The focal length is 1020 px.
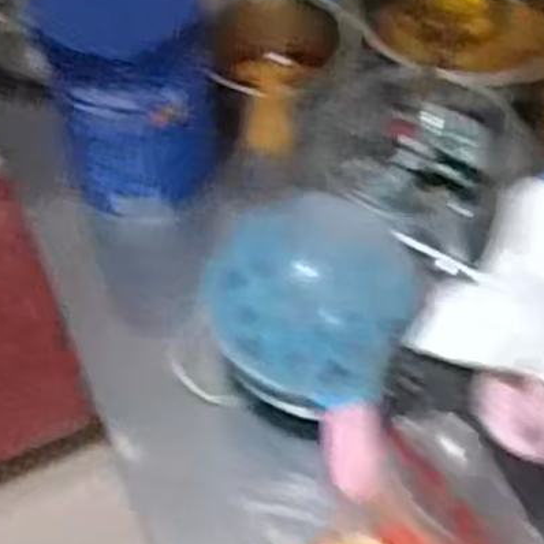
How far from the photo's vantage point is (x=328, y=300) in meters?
0.70

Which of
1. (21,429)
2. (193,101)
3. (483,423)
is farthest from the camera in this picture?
(21,429)

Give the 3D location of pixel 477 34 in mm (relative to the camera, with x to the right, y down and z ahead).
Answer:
(189, -218, 925)

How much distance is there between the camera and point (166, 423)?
148.5 centimetres

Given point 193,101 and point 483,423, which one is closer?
point 483,423

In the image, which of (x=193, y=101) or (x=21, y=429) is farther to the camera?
(x=21, y=429)

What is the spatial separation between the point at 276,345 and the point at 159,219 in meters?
0.22

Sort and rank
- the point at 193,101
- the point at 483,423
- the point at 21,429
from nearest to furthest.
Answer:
the point at 483,423
the point at 193,101
the point at 21,429

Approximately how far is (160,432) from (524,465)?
0.95m

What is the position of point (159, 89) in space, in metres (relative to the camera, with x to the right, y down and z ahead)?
(-0.086, -0.138, 0.762)

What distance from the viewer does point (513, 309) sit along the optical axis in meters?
0.61

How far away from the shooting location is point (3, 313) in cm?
137.4

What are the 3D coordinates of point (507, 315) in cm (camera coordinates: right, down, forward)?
(13.9, 2.5, 61.3)

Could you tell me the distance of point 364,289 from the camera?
72.5 centimetres

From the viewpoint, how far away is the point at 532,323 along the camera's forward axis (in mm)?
608

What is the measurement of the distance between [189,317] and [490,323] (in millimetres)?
235

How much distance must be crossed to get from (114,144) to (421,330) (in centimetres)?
31.2

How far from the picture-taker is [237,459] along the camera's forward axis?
147.8 cm

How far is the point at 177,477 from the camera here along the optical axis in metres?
1.49

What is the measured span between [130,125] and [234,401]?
0.753ft

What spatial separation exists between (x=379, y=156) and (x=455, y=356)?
0.875 feet

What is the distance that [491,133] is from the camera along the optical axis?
79.4 cm
